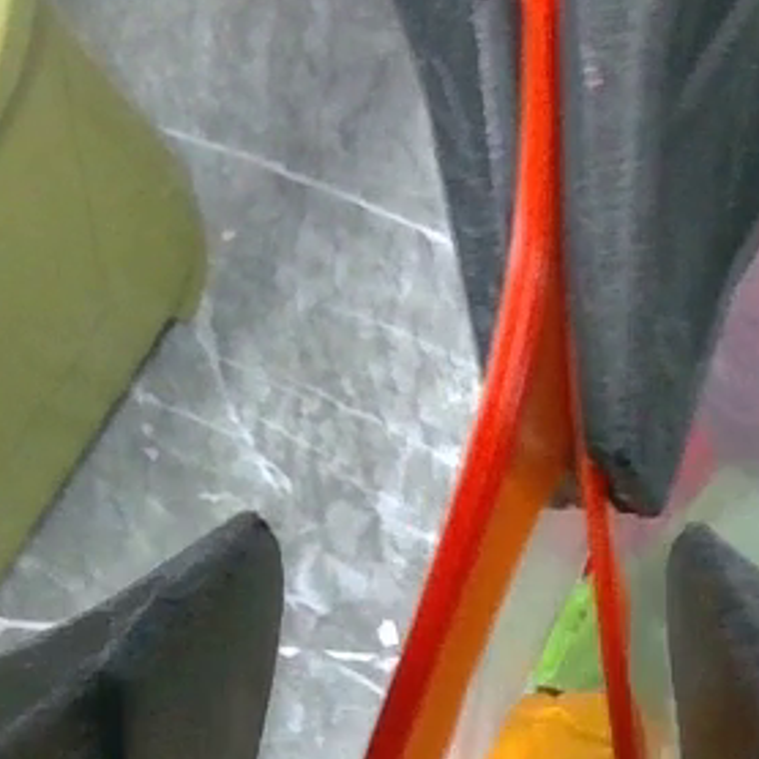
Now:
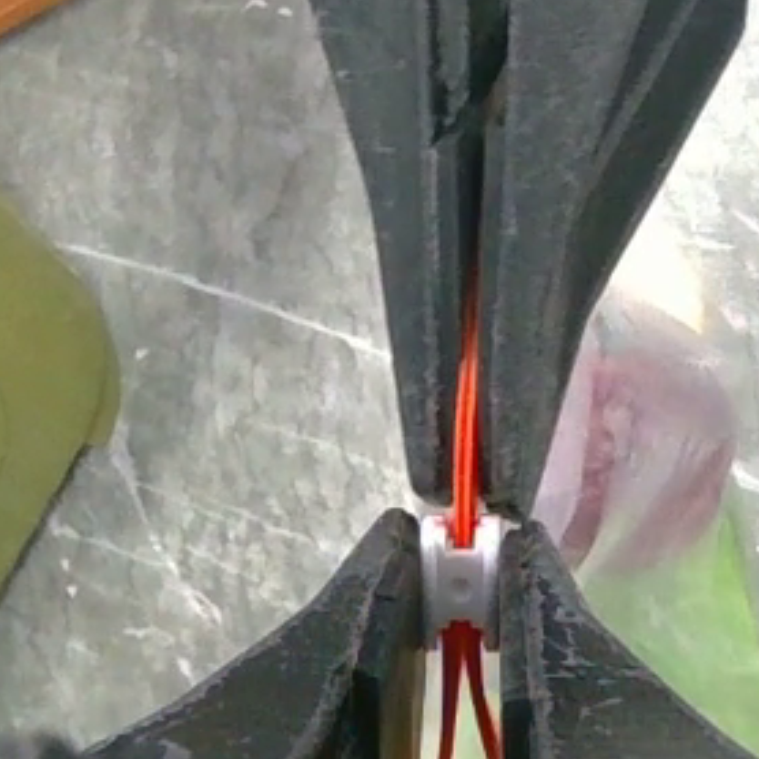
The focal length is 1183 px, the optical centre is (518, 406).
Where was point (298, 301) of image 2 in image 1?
[382, 193]
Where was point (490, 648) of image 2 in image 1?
moved
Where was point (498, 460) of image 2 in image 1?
moved
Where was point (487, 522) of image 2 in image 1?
moved
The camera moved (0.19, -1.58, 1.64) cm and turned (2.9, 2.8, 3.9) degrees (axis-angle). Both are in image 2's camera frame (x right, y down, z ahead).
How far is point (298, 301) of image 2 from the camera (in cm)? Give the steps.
In image 1: (382, 193)
Lens distortion: small
With the camera's turn undone = (382, 193) rotated by (-2.9, -2.8, -3.9) degrees = (312, 265)
Parallax in y = 265 − 301 = -36 px
Pixels from centre = 265 − 406 = -141 px
Depth = (focal length × move down − pixels from centre × move ahead) ÷ parallax = (1183 × (-1.58) − (-141) × 1.64) ÷ (-36) = (-1869.14 − (-231.24)) ÷ (-36) = -1637.9 ÷ (-36) = 45.5 cm
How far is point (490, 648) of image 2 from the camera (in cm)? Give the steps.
In image 1: it moved, so can't triangulate
Depth by eye ≈ 13.1 cm
